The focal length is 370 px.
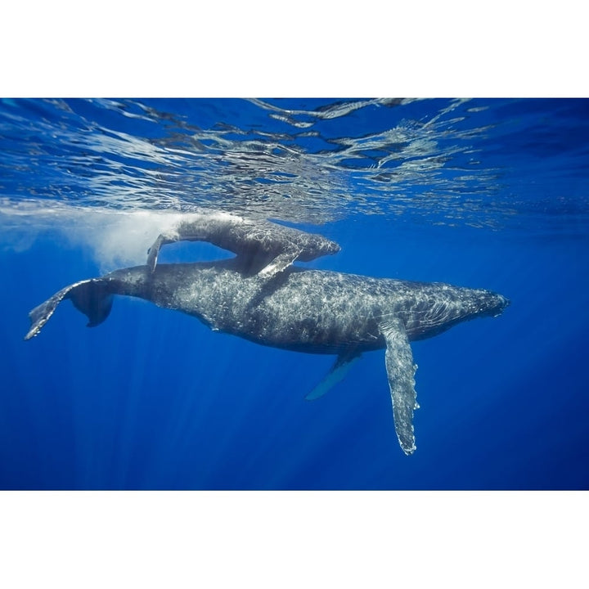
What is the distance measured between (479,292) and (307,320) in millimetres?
5923

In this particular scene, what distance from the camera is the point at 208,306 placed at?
1013cm

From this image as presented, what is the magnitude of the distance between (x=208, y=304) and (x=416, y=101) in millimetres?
7253

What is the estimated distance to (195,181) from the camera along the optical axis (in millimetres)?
15336

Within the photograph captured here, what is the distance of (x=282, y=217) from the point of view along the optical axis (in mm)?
23734

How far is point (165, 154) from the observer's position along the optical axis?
12453mm

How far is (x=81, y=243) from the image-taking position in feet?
153

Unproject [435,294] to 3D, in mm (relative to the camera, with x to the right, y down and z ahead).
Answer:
(4359, 13, 11445)

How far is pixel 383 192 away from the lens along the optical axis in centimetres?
1908

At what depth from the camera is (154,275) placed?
10.2m

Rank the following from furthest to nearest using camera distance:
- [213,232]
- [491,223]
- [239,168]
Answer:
[491,223] > [239,168] > [213,232]

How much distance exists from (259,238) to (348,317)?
3305 mm

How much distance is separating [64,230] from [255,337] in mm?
35428

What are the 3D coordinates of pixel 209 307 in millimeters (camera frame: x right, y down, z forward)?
(-2316, 369, 10133)

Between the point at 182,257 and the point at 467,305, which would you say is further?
the point at 182,257

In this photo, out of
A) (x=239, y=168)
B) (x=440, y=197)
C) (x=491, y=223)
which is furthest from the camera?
(x=491, y=223)

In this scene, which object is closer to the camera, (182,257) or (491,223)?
(491,223)

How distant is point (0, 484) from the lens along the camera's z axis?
931 inches

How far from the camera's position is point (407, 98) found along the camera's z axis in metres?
8.49

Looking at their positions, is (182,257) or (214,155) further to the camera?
(182,257)

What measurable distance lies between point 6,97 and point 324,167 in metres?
9.58

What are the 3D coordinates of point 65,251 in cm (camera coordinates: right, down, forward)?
(-3558, -668, 5766)

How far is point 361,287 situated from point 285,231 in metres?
2.78
